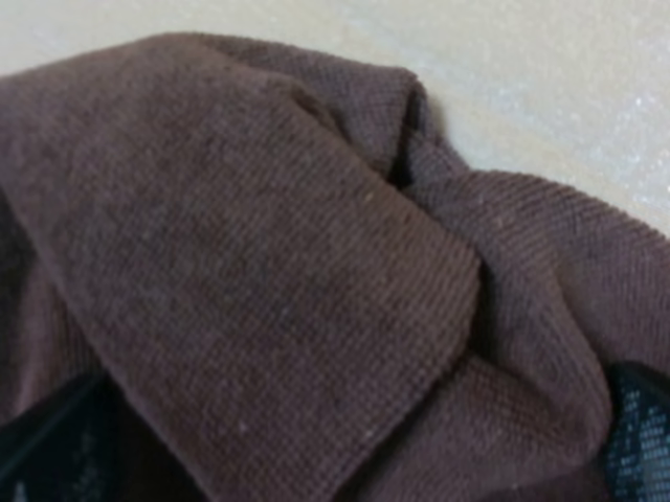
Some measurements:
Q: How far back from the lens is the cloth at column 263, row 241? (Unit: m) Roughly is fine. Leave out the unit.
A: 0.09
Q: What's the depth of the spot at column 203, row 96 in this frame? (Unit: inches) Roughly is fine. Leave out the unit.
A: 4
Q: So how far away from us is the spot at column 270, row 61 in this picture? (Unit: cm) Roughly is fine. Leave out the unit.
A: 11
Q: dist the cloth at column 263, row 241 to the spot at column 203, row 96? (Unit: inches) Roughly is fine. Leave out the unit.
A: 1
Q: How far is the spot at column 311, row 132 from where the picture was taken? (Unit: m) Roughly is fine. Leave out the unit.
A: 0.09
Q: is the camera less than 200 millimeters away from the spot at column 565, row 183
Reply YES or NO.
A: YES
